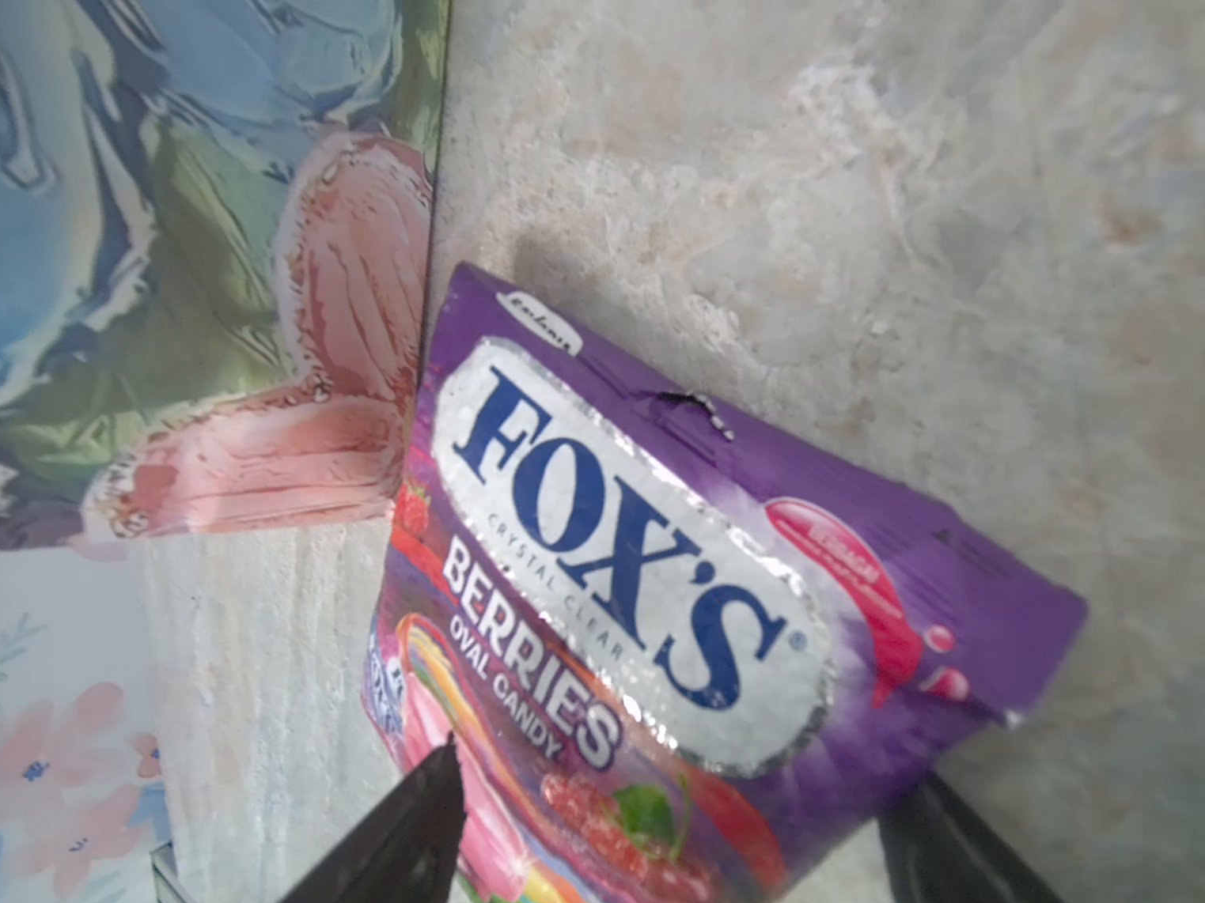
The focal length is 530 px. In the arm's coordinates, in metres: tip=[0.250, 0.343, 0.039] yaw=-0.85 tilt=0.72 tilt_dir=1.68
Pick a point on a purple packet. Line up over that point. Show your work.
Purple packet: pixel (704, 634)
Going straight down, the gripper lands at: (665, 779)
Offset right in the image ~ 0.011 m
Offset up in the image ~ 0.028 m
Image right, in the arm's axes = (cos(yaw), sin(yaw)) = (cos(-0.85), sin(-0.85)) = (0.660, -0.751)
Image up, in the arm's axes = (-sin(yaw), cos(yaw)) = (0.751, 0.660)
Move = offset right * image right + offset up * image up = 0.011 * (0.660, -0.751) + 0.028 * (0.751, 0.660) = (0.028, 0.010) m
Target = tip + move = (0.250, 0.343) + (0.028, 0.010) = (0.278, 0.353) m
Length of the move = sqrt(0.028**2 + 0.010**2) = 0.030 m
Lined up already (within 0.02 m)? 0.030 >= 0.02, so no
